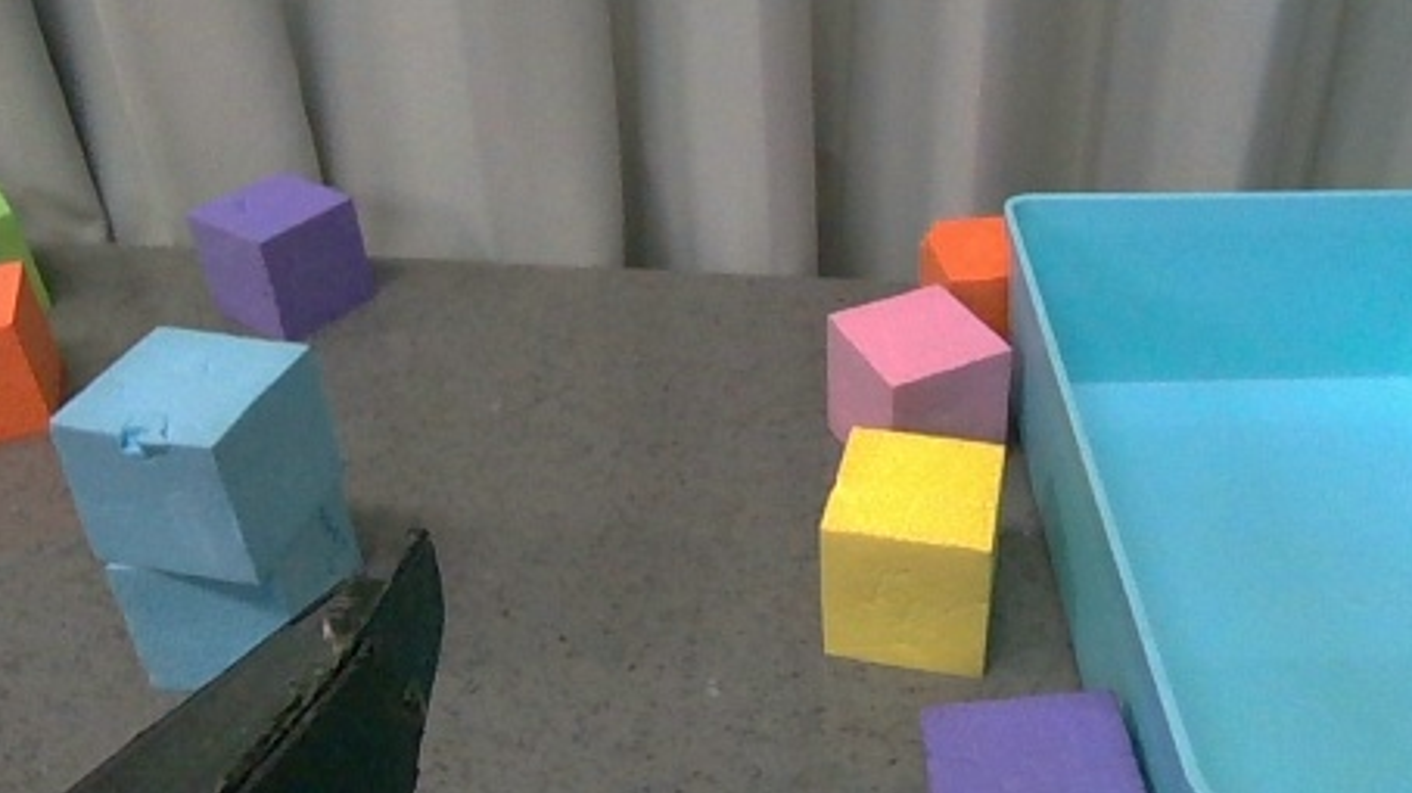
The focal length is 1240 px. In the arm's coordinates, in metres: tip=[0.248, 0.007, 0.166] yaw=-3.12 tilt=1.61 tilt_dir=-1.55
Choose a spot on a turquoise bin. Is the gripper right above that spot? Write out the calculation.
Turquoise bin: pixel (1071, 427)
Spot straight below the gripper: below the image
Offset right in the image ≈ 0.067 m
Offset up in the image ≈ 0.263 m
Image right, in the arm's axes = (cos(yaw), sin(yaw)) = (cos(-3.12), sin(-3.12)) = (-1.000, -0.022)
Image up, in the arm's axes = (-sin(yaw), cos(yaw)) = (0.022, -1.000)
Move = offset right × image right + offset up × image up = 0.067 × (-1.000, -0.022) + 0.263 × (0.022, -1.000) = (-0.061, -0.264) m
New position = tip + move = (0.248, 0.007) + (-0.061, -0.264) = (0.187, -0.257) m
Distance to move = √((-0.061)² + (-0.264)²) = 0.271 m
Lined up (within 0.02 m)? 0.271 ≥ 0.02, so no
